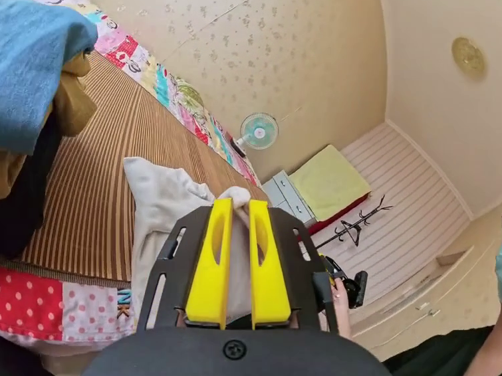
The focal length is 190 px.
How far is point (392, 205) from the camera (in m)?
2.45
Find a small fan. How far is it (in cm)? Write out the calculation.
Position in the image: (259, 131)
Edges: (241, 126), (271, 145)
Size in pixels = √((271 - 241)² + (145 - 126)²) = 36 px
Physical size ≈ 38.5 cm
Depth = focal length · physical size / size in pixels = 190 · 38.5 / 36 = 203.2 cm
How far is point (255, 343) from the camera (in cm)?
4.8
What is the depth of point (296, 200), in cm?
277.2
